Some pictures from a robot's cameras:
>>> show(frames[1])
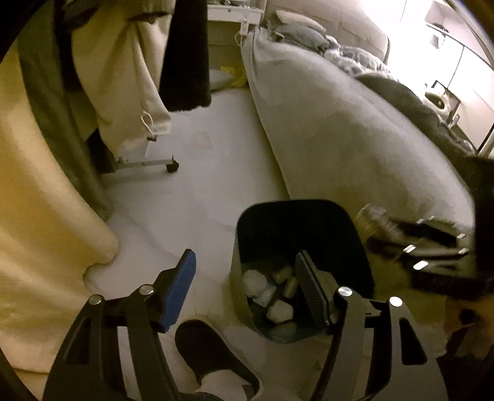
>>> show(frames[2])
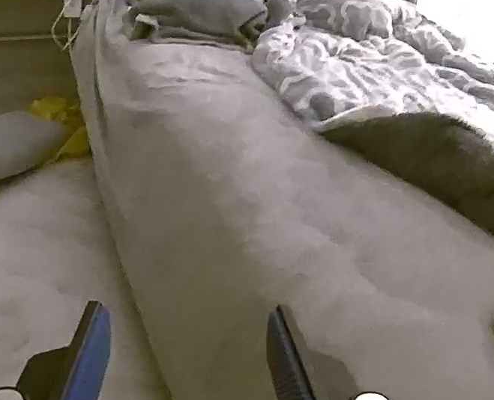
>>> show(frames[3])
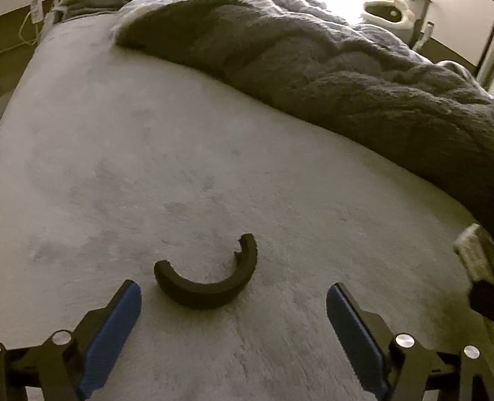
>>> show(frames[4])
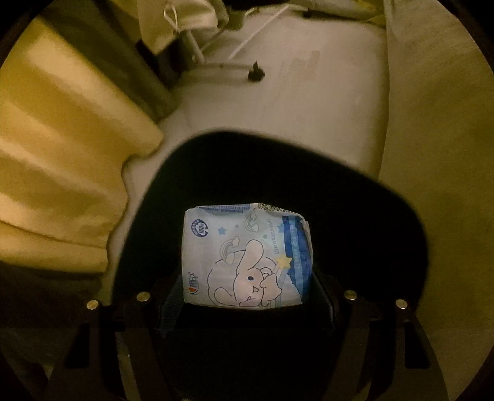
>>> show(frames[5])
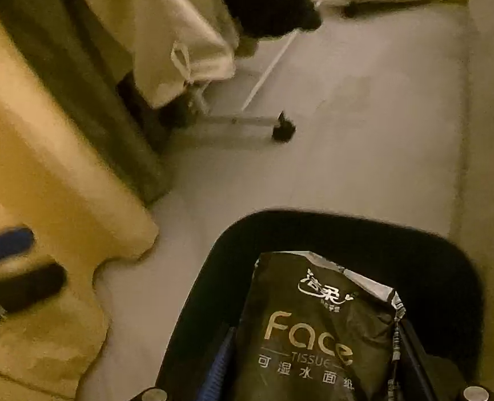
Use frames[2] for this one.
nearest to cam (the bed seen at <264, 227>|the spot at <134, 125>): the bed seen at <264, 227>
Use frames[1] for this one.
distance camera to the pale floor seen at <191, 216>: 58.8 cm
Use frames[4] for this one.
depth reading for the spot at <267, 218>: 10.8 cm
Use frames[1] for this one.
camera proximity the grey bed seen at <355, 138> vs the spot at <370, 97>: the grey bed seen at <355, 138>
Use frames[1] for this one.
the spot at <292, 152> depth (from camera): 54.8 cm
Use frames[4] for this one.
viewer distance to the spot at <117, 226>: 48.8 cm
